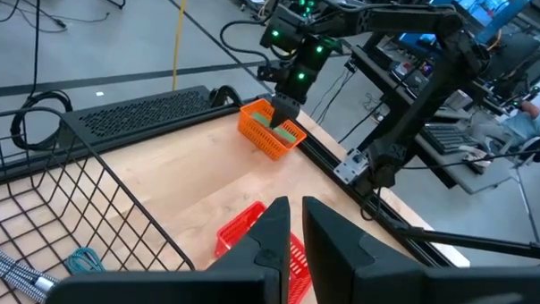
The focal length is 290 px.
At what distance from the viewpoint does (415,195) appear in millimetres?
2577

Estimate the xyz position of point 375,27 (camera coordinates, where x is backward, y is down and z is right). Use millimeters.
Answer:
(-499, -214, 182)

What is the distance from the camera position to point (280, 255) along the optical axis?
0.210ft

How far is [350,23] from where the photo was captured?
0.48 meters

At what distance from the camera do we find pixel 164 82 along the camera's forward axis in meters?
2.15

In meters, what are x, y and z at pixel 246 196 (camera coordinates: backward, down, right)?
(-0.573, 0.088, -0.047)

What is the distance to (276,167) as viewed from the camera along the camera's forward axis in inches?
26.75

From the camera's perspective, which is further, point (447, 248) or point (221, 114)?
point (447, 248)

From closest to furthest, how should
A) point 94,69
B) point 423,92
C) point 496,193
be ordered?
point 423,92 < point 94,69 < point 496,193

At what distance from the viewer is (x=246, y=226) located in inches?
20.33

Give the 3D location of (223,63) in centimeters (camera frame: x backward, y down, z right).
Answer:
(-279.6, -85.8, -45.4)

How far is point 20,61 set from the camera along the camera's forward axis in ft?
5.33

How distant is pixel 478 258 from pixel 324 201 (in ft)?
7.37

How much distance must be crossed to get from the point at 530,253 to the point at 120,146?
81.4cm

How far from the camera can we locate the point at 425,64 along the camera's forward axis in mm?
1351

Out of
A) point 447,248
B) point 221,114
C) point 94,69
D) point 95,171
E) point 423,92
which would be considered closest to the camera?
point 95,171

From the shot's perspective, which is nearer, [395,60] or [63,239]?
[63,239]

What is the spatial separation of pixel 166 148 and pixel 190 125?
9.5 centimetres

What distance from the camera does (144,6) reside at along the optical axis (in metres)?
2.81

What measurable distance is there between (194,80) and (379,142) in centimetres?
199.1

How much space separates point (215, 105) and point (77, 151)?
38.9cm

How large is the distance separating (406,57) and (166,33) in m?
2.17

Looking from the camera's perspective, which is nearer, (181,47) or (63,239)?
(63,239)
